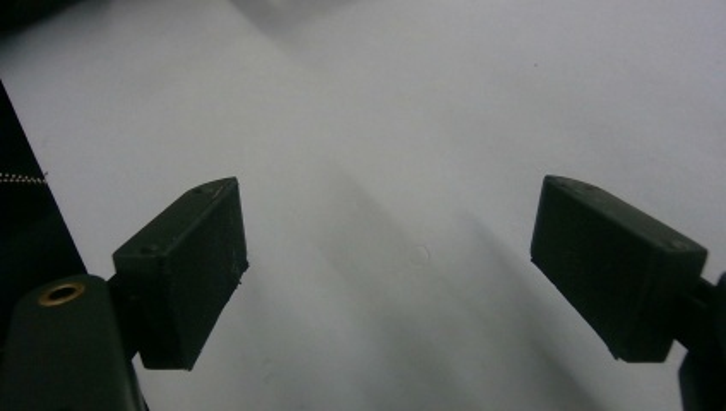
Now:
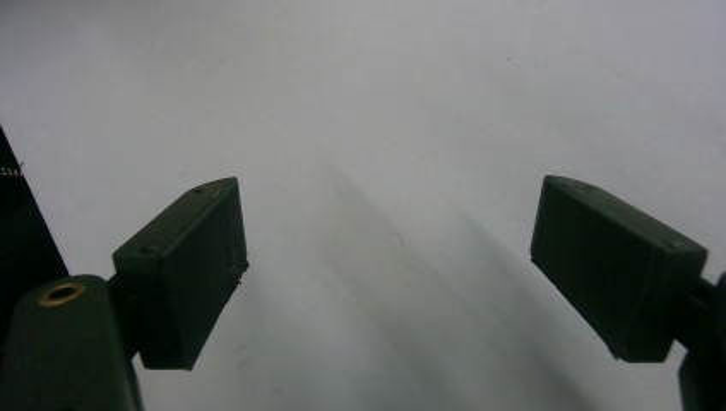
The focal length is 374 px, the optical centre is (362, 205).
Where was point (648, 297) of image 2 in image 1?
on the gripper
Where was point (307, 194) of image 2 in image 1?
[316, 198]
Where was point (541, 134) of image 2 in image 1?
[550, 135]
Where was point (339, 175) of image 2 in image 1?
[348, 179]
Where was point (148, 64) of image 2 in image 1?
[163, 73]
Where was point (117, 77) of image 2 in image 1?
[134, 87]
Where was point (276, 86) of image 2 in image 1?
[286, 92]
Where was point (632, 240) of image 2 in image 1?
on the gripper
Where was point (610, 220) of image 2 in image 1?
on the gripper
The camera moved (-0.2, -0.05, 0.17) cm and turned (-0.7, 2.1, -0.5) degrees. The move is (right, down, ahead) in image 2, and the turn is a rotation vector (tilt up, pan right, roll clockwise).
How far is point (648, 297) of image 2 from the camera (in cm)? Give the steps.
Match in image 1: it moves with the camera, so can't triangulate
Depth by eye: about 6.4 cm
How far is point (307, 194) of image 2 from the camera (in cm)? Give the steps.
Match in image 1: (316, 198)
Lens distortion: small
Without the rotation = (316, 198) rotated by (0.7, -2.1, 0.5) degrees = (302, 193)
Parallax in x = 302 - 307 = -5 px, too small to triangulate
Depth by eye: about 14.1 cm
